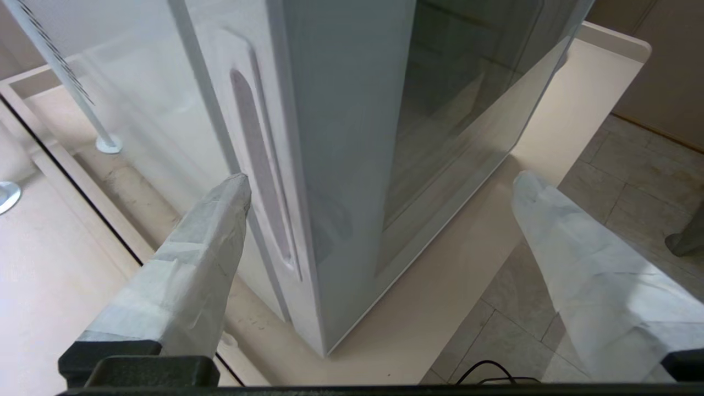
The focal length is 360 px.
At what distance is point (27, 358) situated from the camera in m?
0.33

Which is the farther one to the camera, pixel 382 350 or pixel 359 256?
pixel 382 350

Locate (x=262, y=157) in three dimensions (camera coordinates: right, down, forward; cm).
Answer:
(-3.4, -1.7, 13.4)

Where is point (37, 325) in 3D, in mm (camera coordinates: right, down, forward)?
(-314, 121, 351)

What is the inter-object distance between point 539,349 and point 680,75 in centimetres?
149.5

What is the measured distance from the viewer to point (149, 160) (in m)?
0.35

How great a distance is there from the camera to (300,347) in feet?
1.15

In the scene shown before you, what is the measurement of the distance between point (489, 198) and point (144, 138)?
395 mm

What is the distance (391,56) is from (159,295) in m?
0.11

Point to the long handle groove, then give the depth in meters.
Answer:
[258, 165], 0.141 meters

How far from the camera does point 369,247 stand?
0.24 metres

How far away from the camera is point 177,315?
0.287ft

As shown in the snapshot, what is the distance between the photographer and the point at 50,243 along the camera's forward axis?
40.8cm

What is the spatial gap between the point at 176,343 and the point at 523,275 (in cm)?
151.0

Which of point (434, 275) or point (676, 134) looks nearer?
point (434, 275)

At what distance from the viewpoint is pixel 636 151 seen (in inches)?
71.74

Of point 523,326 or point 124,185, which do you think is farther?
point 523,326

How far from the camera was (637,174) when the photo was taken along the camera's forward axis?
68.22 inches
